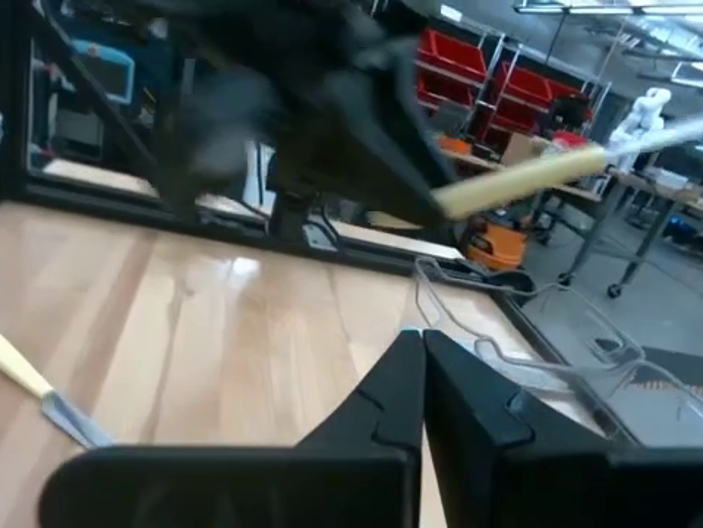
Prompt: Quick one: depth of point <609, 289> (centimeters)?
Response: Point <609, 289> sits about 362.7 cm away.

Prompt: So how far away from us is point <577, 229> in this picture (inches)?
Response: The depth is 146.8 in.

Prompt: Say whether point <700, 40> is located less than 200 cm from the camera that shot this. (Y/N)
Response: N.

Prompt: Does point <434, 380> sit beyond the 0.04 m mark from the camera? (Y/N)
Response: Y.

